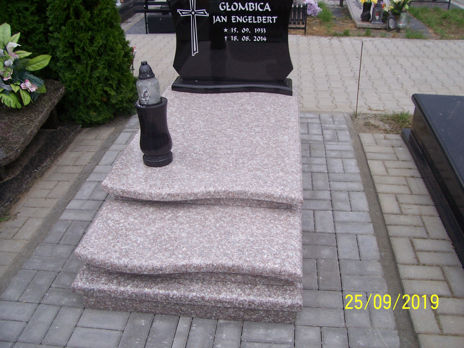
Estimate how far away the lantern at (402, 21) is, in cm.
612.6
